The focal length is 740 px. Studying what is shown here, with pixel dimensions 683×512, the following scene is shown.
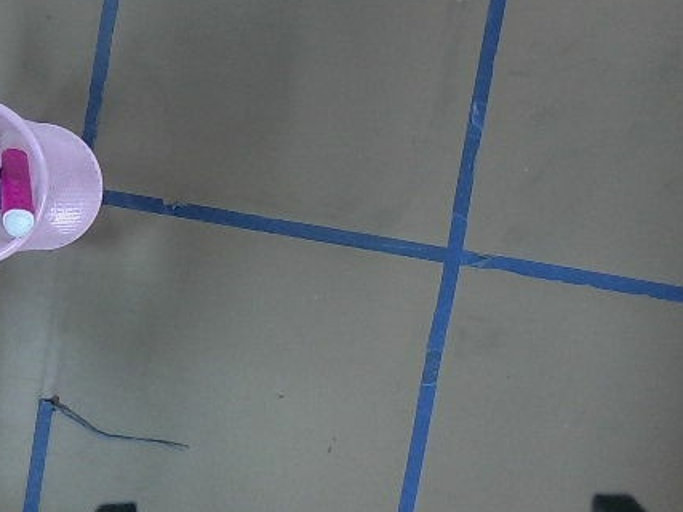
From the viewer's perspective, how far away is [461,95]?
0.47 meters

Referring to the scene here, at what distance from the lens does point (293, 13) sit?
472 mm

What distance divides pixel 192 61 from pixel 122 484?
0.928 feet

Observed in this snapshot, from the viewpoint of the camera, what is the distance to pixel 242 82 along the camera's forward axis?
475mm

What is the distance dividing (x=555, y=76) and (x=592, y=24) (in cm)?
3.9

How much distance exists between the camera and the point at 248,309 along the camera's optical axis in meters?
0.48

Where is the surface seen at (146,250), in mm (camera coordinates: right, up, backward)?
(-128, 4, -483)

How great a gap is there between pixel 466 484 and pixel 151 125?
12.22 inches

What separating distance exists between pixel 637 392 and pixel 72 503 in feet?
1.24

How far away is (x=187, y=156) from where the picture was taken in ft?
1.57

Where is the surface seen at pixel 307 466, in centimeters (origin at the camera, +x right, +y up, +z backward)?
(-2.2, -13.8, -49.0)

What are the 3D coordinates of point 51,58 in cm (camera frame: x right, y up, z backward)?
(-18.9, 12.9, -47.5)

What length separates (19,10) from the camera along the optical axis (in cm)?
47.4

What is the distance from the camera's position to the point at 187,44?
474 millimetres

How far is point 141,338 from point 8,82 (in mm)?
189

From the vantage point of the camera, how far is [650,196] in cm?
47.8

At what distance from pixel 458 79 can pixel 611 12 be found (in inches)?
4.05

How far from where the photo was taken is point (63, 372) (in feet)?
1.60
